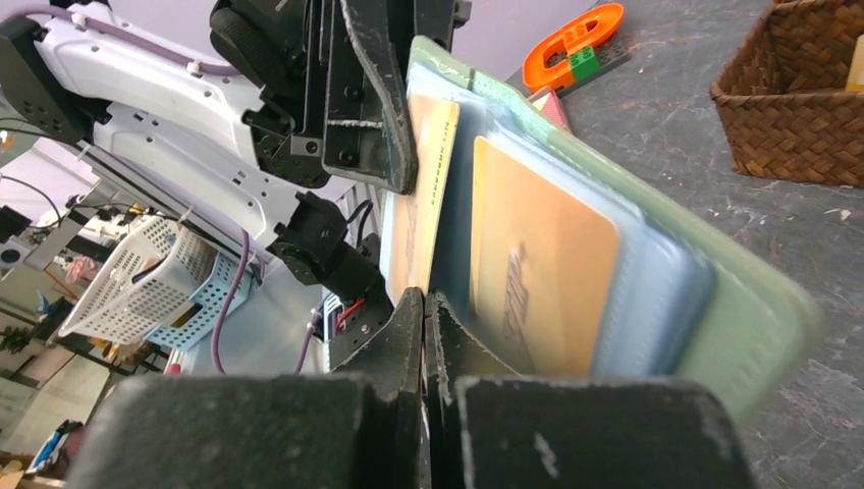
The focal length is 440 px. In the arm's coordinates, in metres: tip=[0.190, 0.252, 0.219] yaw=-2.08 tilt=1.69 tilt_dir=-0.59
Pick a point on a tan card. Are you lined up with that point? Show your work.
Tan card: at (433, 111)
Where the gripper would land if lowered vertically: (637, 482)
Gap right in the picture ≈ 0.031 m (as if seen from straight overhead; perspective puts the point's pixel left of the landing spot)
Gap up in the picture ≈ 0.036 m
Picture right, in the arm's axes = (cos(yaw), sin(yaw)) = (cos(-2.08), sin(-2.08)) = (-0.487, -0.873)
Picture up, in the arm's axes = (-sin(yaw), cos(yaw)) = (0.873, -0.487)
Move = gap right × picture right + gap up × picture up = 0.031 × (-0.487, -0.873) + 0.036 × (0.873, -0.487) = (0.016, -0.045) m
Target = tip + move = (0.190, 0.252) + (0.016, -0.045) = (0.206, 0.207) m
Distance to move = √(0.016² + (-0.045)²) = 0.048 m
Lined up (within 0.02 m)? 0.048 ≥ 0.02, so no
